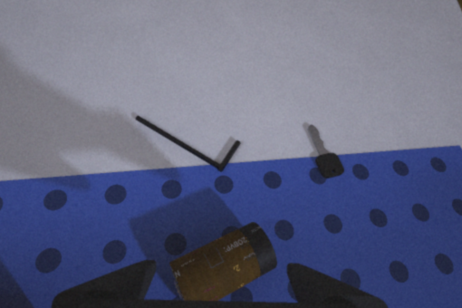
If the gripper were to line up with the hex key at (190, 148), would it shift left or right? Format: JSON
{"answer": "left"}
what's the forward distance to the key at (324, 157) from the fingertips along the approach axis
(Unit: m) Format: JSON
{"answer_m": 0.102}
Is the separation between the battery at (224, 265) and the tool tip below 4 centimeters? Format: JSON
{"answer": true}
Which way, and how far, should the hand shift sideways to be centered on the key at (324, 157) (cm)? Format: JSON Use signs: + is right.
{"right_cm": 8.8}
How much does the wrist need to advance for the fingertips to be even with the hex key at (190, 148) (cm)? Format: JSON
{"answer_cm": 8.7}
